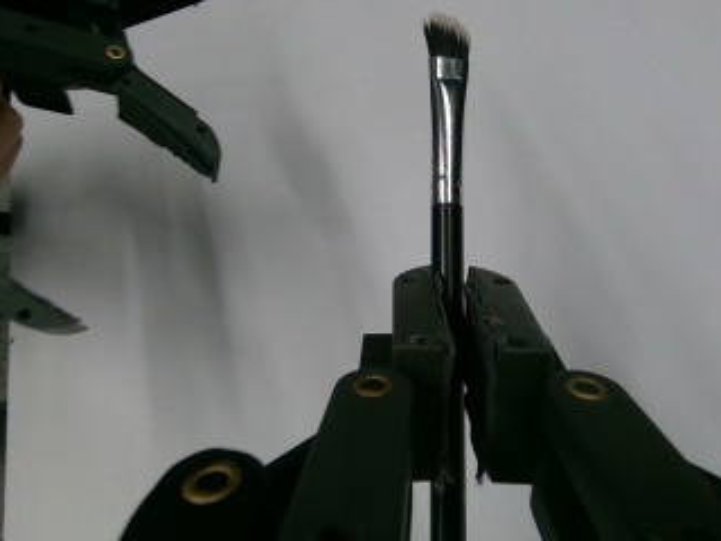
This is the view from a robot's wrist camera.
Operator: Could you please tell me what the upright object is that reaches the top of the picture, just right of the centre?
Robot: It is a slim brush with an angled tip of dark and pale bristles.
Operator: Between point (325,364) and point (557,251), how far is it, in mm? Leave out the unit.
Robot: 113
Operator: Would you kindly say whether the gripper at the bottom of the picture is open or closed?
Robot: The gripper is closed, with its jaws pinched together around something.
Operator: Depth-wise, point (163,66) or the black-handled brush seen at (444,145): which comes first?
Robot: black-handled brush seen at (444,145)
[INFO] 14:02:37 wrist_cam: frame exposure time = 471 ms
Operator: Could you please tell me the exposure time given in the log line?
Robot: The exposure time in the log line is 471 ms.
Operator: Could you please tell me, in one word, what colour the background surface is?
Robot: Grey.
